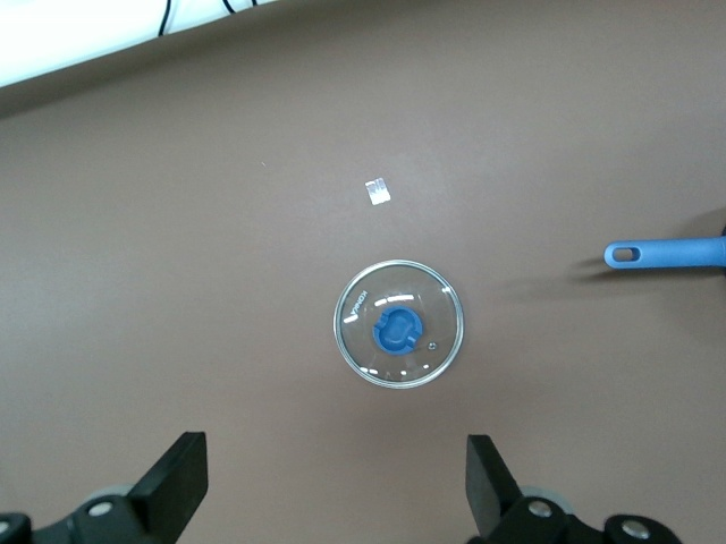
(1) Let me know the depth of the surface at (188, 36). Report lengths in inches.
Solution: 23.6
(2) If you measured straight from the lid at (398, 325) to the surface at (596, 399) with a ruler, what would you get in inches?
Solution: 10.8
